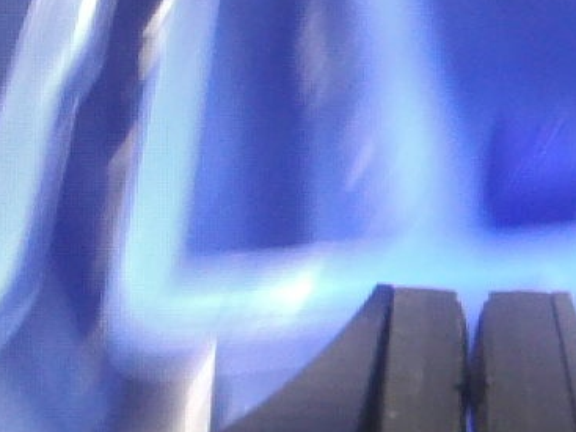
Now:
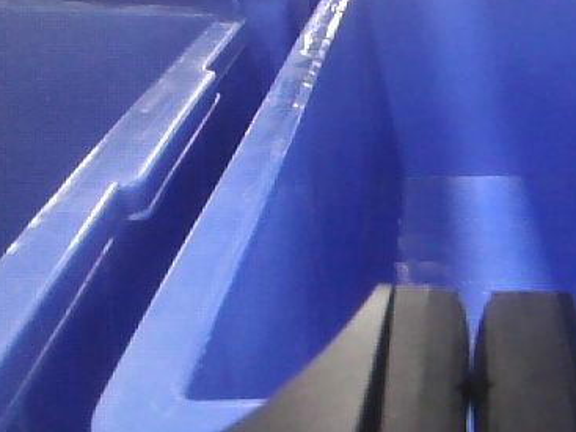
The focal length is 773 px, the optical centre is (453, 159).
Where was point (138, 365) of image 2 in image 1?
[140, 241]
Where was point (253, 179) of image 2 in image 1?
[193, 53]
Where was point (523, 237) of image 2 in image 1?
[421, 40]
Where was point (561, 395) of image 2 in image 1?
on the gripper
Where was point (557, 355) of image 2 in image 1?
on the gripper
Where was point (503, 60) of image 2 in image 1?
out of view
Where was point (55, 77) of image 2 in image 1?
out of view
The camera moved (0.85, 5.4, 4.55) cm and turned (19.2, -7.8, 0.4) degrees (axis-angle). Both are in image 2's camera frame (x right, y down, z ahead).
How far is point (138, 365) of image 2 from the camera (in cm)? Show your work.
Same point in image 1: (140, 241)
Lens distortion: small
Without the rotation = (140, 241) rotated by (-19.2, 7.8, -0.4) degrees = (235, 515)
Disparity in y = 515 - 365 = 150 px
Pixels from centre = 515 - 159 = 356 px
Depth = (focal length × move down - pixels from centre × move ahead) / disparity = (773 × 5.4 - 356 × 4.55) / 150 = (4174.2 - 1619.8) / 150 = 2554.4 / 150 = 17.0 cm
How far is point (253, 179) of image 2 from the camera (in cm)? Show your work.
Same point in image 1: (193, 53)
Lens distortion: small
Without the rotation = (193, 53) rotated by (-19.2, 7.8, -0.4) degrees = (305, 316)
Disparity in y = 316 - 179 = 137 px
Pixels from centre = 316 - 159 = 157 px
Depth = (focal length × move down - pixels from centre × move ahead) / disparity = (773 × 5.4 - 157 × 4.55) / 137 = (4174.2 - 714.35) / 137 = 3459.85 / 137 = 25.3 cm
